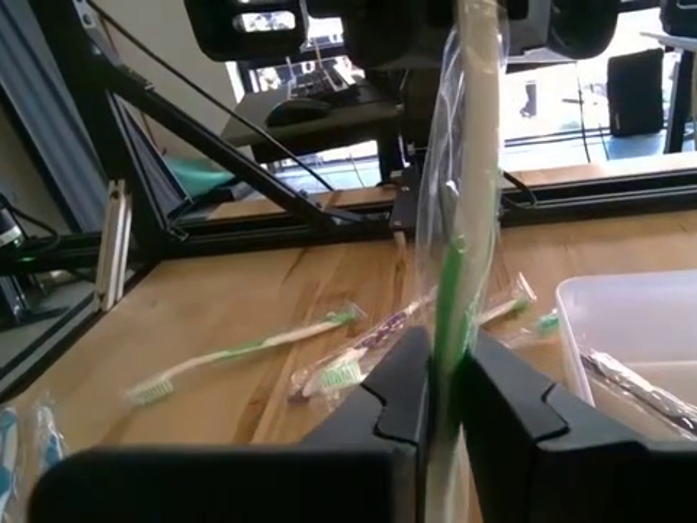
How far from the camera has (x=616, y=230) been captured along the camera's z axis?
461 millimetres

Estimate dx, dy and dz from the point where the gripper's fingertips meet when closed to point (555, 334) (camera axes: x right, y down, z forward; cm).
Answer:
(13.4, 3.8, 23.4)

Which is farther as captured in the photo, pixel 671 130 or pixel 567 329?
pixel 671 130

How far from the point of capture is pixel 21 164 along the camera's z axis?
2.424 meters

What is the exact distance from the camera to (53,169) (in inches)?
96.89

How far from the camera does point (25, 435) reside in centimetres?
36.4

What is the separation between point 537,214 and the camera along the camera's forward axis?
0.504m

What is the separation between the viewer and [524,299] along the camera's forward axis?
384 millimetres

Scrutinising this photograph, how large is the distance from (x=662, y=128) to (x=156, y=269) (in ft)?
10.466

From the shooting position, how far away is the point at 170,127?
0.533 meters

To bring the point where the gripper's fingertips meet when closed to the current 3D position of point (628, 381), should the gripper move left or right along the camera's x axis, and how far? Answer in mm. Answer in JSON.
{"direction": "right", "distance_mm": 137}

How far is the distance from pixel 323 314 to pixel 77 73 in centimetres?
36.2

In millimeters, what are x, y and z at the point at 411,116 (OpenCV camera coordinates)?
(69, -155, 500)

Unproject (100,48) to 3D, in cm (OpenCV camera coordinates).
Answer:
(-25.0, -21.7, 50.6)

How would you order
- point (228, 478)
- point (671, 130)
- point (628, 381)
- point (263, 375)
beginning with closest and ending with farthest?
1. point (228, 478)
2. point (628, 381)
3. point (263, 375)
4. point (671, 130)

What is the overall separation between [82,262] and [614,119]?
3.155 meters

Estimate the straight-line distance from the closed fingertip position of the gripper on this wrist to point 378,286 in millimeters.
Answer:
352

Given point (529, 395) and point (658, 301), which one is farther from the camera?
point (658, 301)

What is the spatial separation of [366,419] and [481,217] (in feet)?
0.141

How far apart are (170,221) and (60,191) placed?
2238 mm

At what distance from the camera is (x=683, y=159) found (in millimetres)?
549

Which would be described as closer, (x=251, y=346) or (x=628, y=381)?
(x=628, y=381)

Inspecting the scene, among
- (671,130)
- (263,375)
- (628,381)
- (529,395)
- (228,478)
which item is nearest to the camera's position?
(228,478)

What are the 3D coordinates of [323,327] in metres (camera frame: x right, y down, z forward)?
(-0.020, 0.057, 0.411)

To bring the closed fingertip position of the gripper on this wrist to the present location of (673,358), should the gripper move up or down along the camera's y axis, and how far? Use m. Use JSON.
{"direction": "down", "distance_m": 0.046}

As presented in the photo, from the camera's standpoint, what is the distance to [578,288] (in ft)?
0.939

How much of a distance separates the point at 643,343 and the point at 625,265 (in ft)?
0.446
